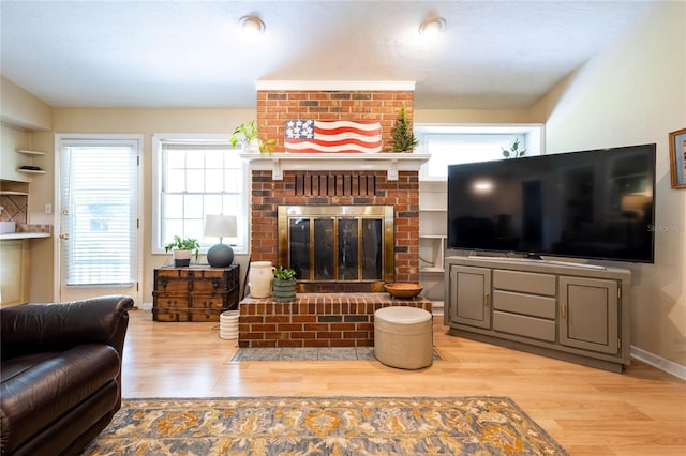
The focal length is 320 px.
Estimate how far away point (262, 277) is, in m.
2.883
